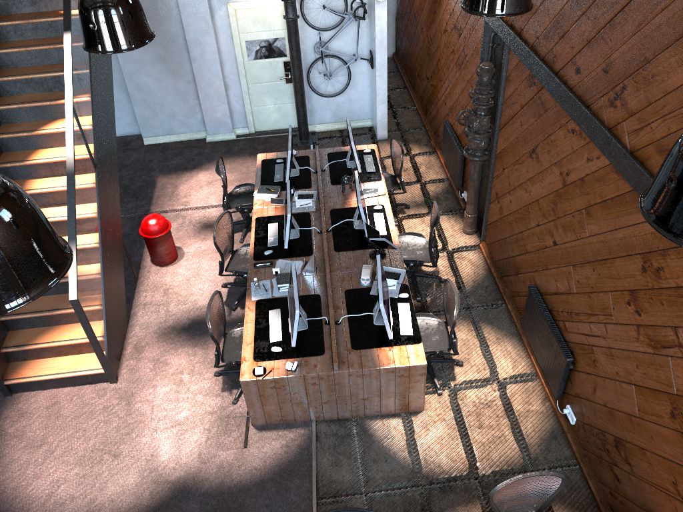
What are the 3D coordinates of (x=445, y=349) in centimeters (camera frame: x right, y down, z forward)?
(104, 94, 595)

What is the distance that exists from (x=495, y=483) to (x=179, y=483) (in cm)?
290

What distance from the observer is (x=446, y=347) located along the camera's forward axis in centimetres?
599

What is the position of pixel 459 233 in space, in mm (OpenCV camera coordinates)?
(1617, -316, 8124)

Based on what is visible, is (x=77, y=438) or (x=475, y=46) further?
(x=475, y=46)

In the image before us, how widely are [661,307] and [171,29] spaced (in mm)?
8253

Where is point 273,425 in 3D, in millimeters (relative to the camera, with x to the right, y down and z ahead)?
(-679, 1696, 5932)

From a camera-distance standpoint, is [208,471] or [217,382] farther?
[217,382]

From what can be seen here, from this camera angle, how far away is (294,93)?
32.0 feet

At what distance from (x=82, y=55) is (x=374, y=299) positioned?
4232mm

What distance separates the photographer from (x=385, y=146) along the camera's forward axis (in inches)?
395

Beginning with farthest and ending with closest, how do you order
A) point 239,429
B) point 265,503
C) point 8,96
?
point 8,96 → point 239,429 → point 265,503

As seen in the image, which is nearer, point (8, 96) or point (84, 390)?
point (84, 390)

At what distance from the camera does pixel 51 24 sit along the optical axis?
697 cm

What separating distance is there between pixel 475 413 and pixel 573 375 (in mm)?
1042

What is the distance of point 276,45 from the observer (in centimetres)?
968

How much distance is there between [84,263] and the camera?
236 inches

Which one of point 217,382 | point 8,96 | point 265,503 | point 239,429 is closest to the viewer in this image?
point 265,503

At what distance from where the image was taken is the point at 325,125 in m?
10.5

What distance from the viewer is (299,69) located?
9446mm

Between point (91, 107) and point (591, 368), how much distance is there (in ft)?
19.3

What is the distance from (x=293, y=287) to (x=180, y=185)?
15.1ft

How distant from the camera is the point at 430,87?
9935 millimetres
